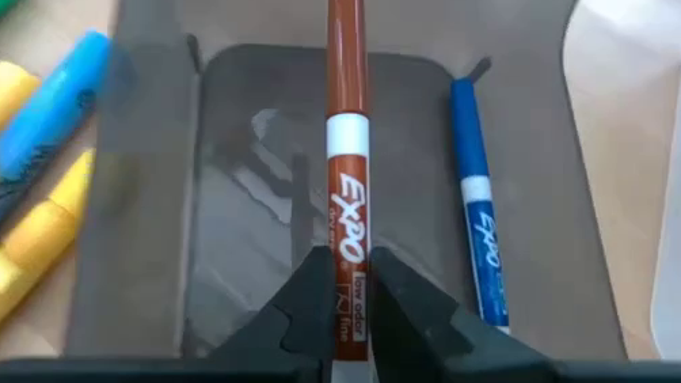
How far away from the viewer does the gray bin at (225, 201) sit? 17.4 centimetres.
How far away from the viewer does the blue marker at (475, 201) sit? 18.0 centimetres.
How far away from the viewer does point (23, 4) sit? 18.5 centimetres.
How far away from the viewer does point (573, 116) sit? 22.2 centimetres.
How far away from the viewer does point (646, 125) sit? 22.7 centimetres.
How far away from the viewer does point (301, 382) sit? 4.0 centimetres.
